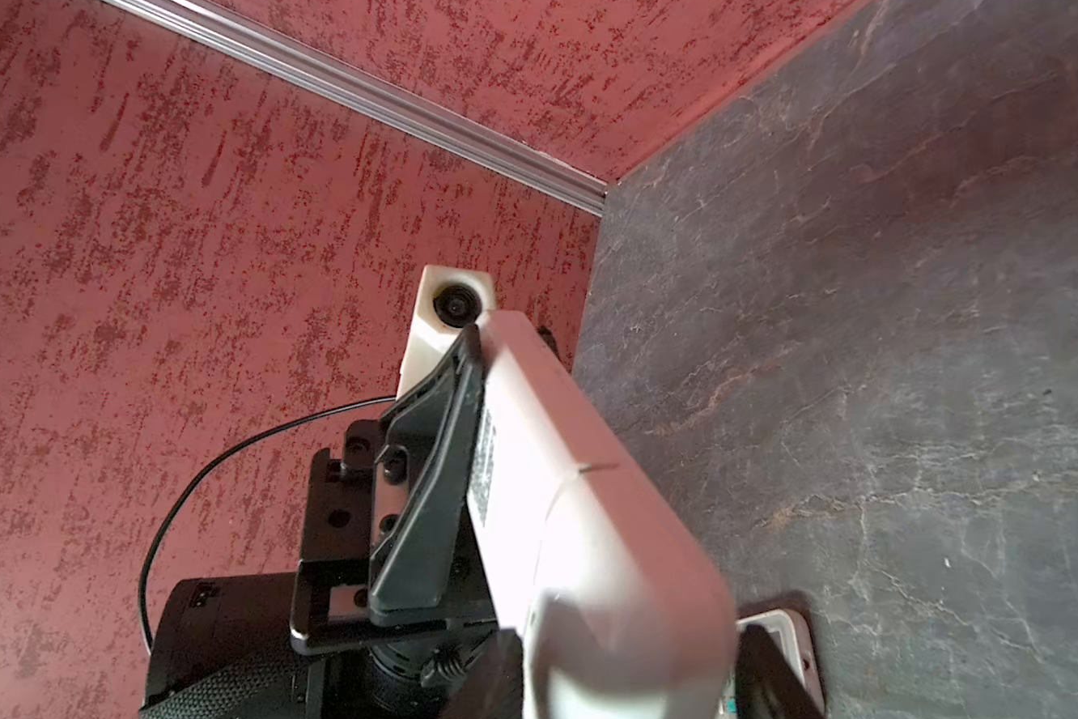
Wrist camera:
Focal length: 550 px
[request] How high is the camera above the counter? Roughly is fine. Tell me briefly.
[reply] The lens's height over the counter is 27 cm.
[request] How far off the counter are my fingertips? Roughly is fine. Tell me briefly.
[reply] To bring its tips level with the counter, the hand must descend 22 cm.
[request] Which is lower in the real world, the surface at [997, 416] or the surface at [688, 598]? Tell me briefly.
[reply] The one that's lower is the surface at [997, 416].
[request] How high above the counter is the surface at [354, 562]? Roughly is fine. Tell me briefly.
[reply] Measured up from the counter, the surface at [354, 562] is at 25 cm.
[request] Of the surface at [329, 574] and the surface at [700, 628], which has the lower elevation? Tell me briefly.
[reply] The one that's lower is the surface at [700, 628].
